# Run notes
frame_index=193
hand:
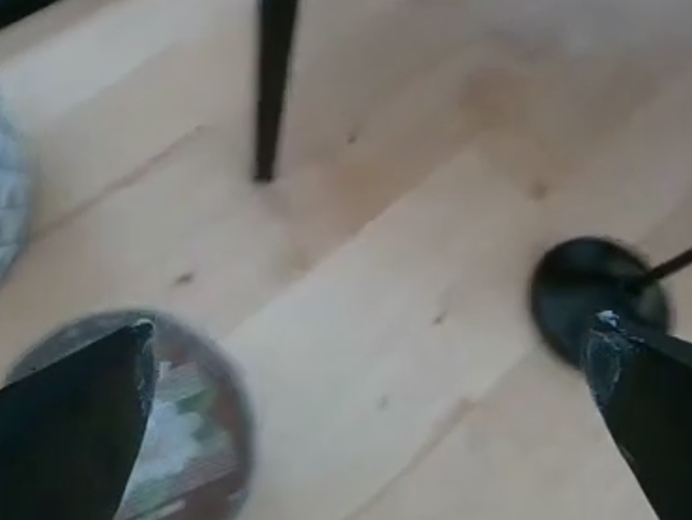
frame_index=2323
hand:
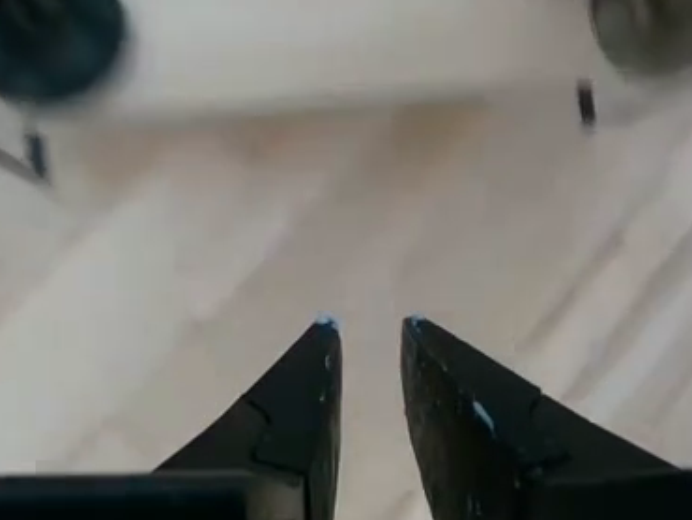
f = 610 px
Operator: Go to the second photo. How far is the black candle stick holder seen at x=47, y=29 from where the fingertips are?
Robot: ~21.4 cm
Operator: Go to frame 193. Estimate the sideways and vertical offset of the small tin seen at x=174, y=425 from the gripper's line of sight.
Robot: Left: 6.7 cm, then down: 10.6 cm
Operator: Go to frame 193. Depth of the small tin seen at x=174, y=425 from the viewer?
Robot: ~25.2 cm
